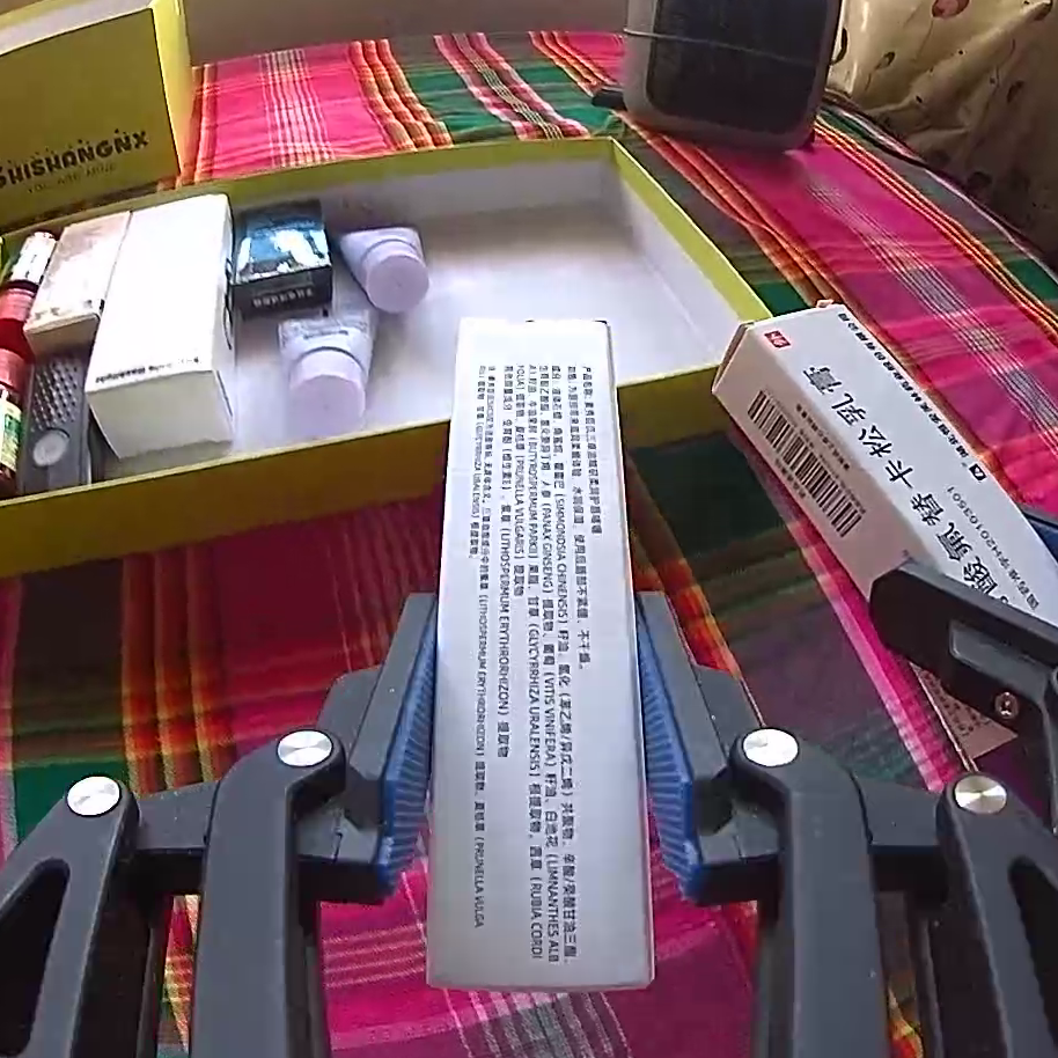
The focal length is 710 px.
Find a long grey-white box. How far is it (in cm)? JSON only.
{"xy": [539, 656], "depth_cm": 10.5}
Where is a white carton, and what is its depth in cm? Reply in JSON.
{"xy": [163, 332], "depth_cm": 19.4}
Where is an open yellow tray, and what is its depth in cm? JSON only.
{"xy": [314, 477], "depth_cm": 18.1}
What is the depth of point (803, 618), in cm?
18.7
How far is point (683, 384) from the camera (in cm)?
20.4
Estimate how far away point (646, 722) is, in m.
0.096
